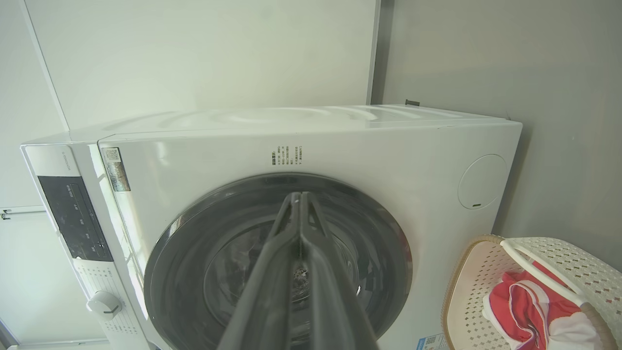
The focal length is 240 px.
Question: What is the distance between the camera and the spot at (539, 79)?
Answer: I'd estimate 41 cm.

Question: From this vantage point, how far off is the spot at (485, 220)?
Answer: I'd estimate 49 cm.

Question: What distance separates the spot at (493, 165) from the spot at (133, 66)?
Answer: Around 106 cm.

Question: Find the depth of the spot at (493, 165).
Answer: It's 44 cm away.

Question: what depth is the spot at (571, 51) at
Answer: 36 cm.

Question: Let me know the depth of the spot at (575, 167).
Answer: Maybe 37 cm.

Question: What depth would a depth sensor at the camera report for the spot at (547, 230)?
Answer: Somewhere near 42 cm.

